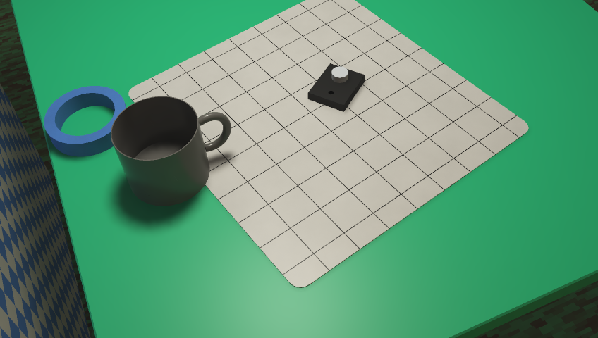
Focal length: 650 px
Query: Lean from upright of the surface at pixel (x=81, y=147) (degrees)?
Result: 1
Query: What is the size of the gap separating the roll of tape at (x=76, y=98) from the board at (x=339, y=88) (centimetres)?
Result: 23.5
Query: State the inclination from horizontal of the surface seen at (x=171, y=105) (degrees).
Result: 90
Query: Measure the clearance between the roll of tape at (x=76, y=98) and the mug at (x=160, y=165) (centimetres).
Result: 4.3
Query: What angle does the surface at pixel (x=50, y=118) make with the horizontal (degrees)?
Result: 0
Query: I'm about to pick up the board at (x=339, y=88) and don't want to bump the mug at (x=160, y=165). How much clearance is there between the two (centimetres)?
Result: 12.7
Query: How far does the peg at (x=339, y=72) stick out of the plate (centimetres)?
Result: 0.9
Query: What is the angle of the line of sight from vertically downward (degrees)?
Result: 39
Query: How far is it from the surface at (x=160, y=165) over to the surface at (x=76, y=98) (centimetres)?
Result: 22.6
